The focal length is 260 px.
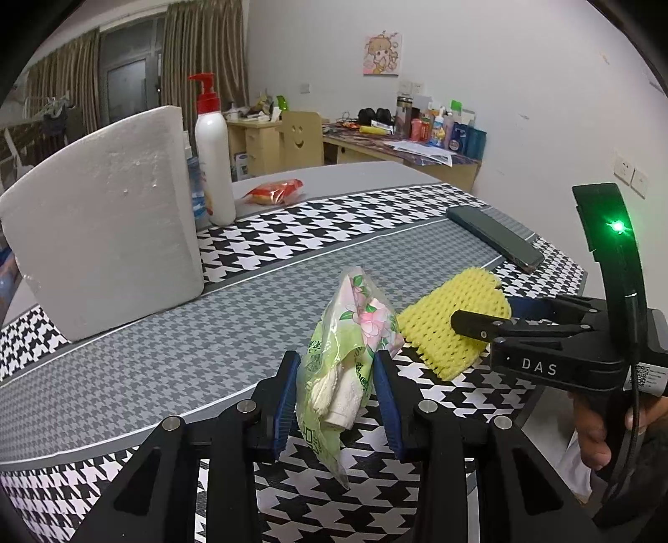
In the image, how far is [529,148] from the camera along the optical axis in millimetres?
711

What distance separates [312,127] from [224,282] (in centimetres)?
96.4

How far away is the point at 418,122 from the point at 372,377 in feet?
3.936

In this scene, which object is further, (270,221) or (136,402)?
(270,221)

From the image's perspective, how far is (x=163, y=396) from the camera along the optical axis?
0.440ft

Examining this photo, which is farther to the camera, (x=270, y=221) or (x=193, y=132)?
(x=193, y=132)

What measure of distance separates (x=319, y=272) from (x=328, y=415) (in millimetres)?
160

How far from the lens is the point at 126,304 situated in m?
0.163

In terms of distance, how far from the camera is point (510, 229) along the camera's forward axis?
1.205ft

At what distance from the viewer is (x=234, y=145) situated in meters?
2.080

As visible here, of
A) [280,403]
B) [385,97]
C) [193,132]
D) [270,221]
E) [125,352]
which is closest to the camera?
[280,403]

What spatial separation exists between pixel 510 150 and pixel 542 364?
1.143m

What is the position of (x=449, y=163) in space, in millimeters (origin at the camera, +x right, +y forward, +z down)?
(376, 720, -421)

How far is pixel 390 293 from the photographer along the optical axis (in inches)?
8.77

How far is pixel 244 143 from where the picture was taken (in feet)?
6.635

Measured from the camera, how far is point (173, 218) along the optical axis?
0.489 feet

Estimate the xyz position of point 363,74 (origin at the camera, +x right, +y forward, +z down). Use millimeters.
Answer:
(176, 1198, -1369)
